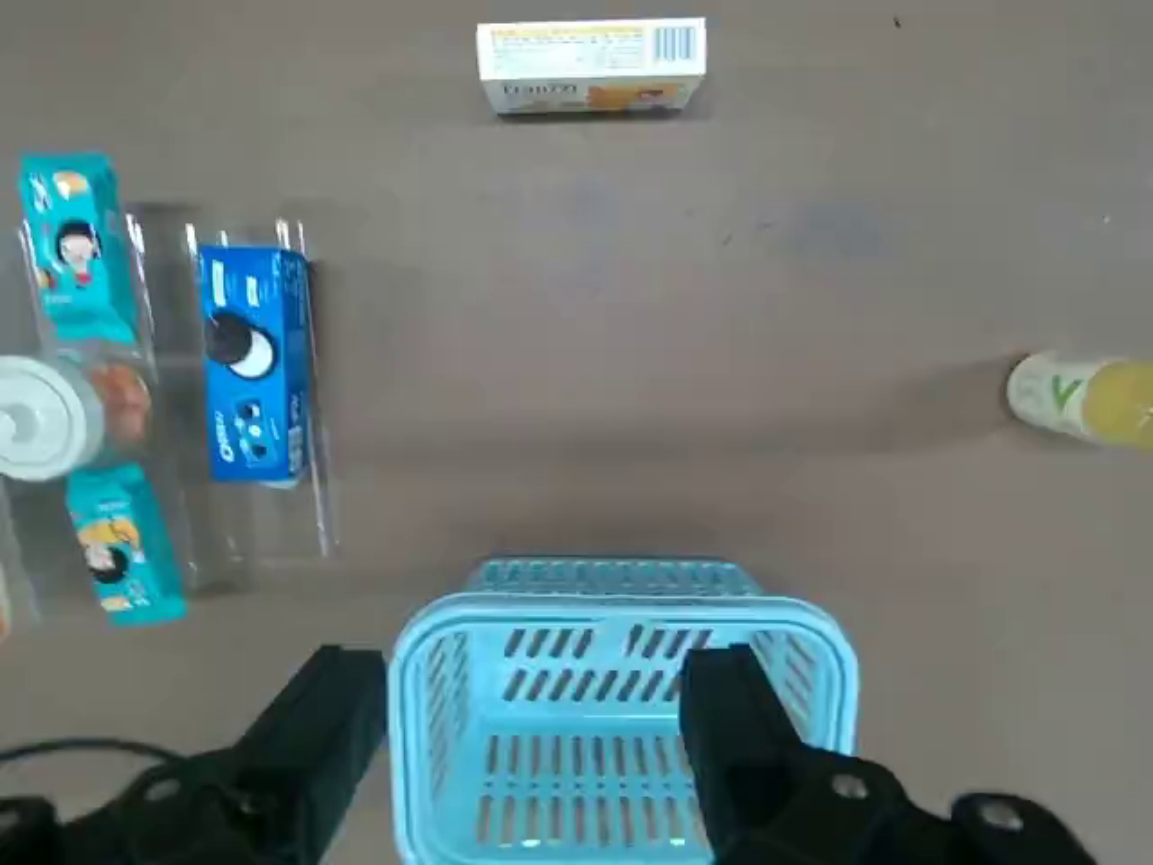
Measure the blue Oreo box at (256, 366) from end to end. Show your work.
True size ≈ 17.4 cm
Edge pixels: (253, 248), (259, 480)
Size in the image = √((259 − 253)² + (480 − 248)²) = 232 px
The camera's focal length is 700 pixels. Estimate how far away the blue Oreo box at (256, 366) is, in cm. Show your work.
Distance = focal length × true size / size in the image = 700 × 17.4 / 232 = 52.5 cm
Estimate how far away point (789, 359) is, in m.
0.61
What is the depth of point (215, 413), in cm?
52.7
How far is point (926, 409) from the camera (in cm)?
62.6
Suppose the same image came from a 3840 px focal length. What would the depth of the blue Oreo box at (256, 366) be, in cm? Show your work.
Distance = focal length × true size / size in the image = 3840 × 17.4 / 232 = 288.0 cm
